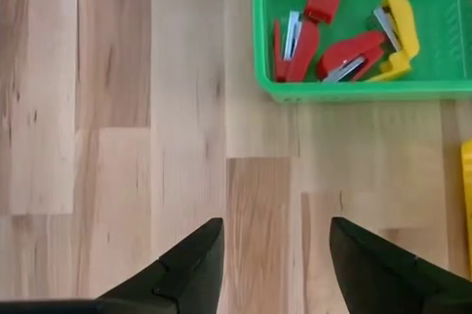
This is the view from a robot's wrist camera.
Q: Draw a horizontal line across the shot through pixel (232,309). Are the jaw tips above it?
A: Yes
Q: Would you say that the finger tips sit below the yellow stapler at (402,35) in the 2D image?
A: Yes
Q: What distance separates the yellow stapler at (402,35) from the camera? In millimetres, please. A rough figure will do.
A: Approx. 178 mm
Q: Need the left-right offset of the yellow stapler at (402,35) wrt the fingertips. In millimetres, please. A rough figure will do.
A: 74 mm right
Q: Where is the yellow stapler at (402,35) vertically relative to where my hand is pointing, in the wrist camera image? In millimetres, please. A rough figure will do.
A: 68 mm up
